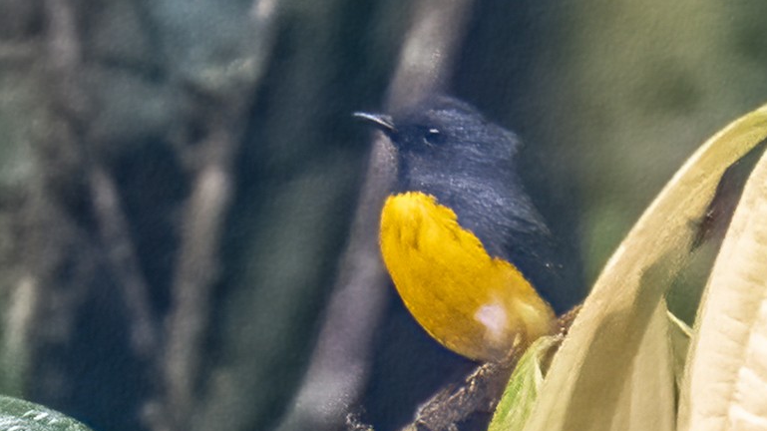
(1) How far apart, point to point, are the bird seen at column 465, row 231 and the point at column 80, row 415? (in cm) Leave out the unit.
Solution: 10.4
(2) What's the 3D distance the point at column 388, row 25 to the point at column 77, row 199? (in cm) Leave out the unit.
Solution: 8.5
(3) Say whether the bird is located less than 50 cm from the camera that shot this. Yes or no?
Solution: yes
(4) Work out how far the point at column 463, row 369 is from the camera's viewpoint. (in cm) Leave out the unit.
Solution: 39.2
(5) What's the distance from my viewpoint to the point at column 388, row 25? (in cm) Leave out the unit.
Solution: 38.5
